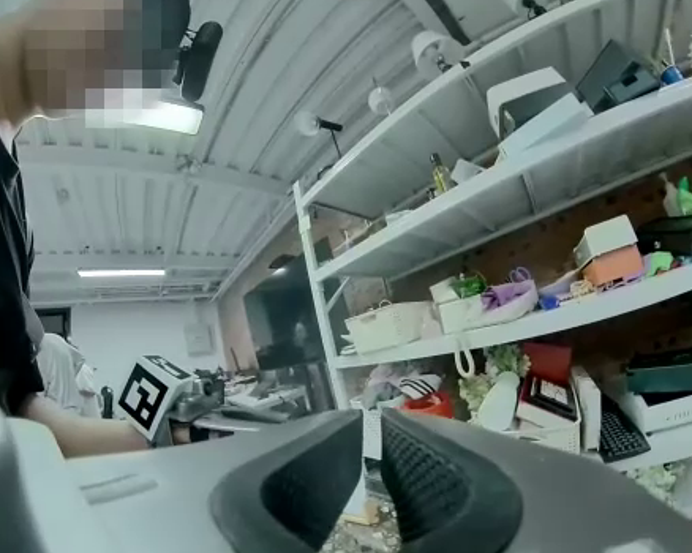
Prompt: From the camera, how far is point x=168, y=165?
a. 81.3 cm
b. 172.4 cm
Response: b

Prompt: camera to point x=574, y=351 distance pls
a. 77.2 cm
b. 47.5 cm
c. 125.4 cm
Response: a

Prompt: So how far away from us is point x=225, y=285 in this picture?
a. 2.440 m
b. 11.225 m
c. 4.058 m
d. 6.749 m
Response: c

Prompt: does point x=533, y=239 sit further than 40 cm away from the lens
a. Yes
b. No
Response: a

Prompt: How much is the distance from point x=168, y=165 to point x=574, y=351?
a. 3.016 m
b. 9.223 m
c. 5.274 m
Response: a

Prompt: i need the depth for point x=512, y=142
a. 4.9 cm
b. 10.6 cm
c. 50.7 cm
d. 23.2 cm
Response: c

